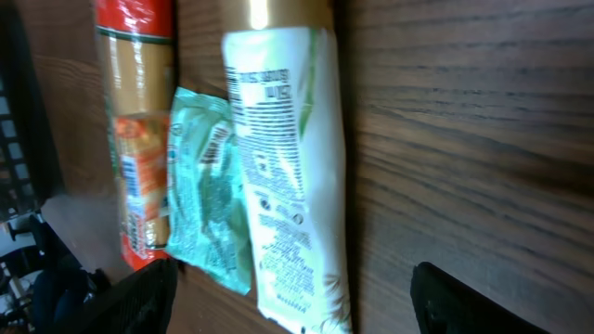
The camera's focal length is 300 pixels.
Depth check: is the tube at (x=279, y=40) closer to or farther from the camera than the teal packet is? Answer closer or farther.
closer

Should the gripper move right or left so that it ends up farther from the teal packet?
right

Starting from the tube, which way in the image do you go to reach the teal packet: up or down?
down

